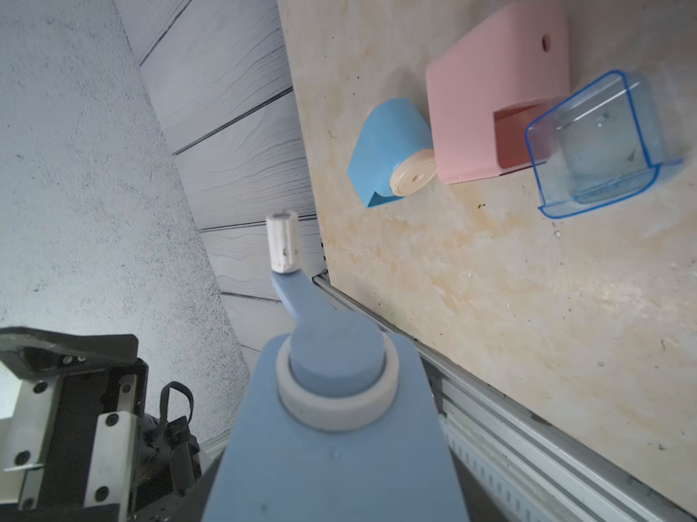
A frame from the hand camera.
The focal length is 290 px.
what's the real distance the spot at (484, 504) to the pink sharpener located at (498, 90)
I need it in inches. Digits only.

6.9

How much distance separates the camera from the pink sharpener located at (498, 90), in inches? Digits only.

6.5

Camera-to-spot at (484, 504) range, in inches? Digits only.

2.6

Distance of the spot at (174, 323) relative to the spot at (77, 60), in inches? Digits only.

17.0

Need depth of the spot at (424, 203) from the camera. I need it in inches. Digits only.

12.3

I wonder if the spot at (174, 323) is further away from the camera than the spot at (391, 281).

Yes.

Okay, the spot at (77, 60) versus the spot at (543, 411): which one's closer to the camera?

spot at (543, 411)

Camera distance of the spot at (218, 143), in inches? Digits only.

21.4

